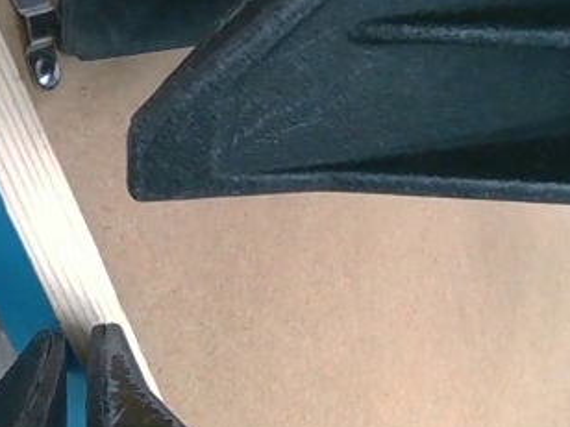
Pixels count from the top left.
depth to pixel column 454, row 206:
30.4 cm.
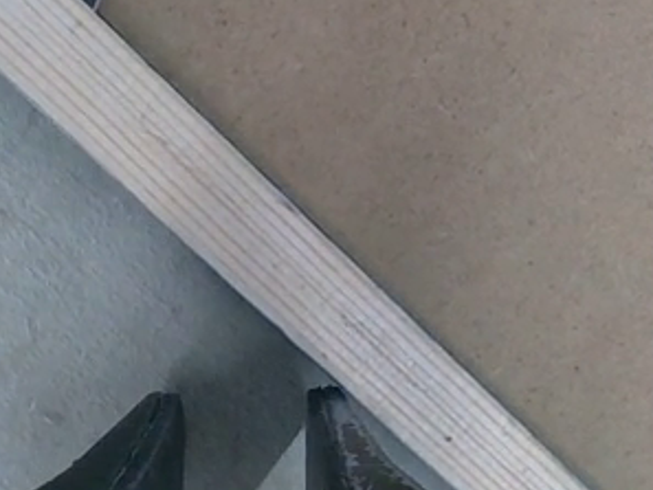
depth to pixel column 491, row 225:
15.1 cm.
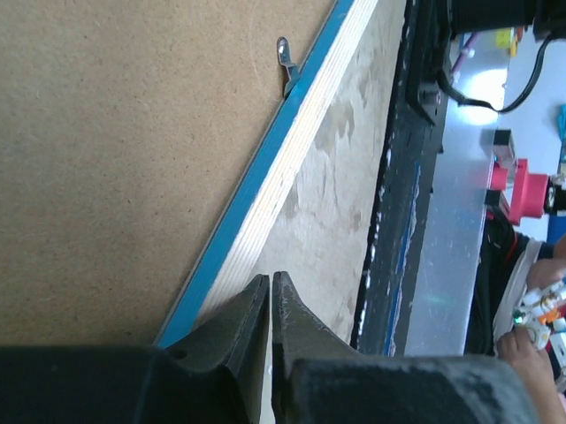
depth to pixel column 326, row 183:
20.1 cm.
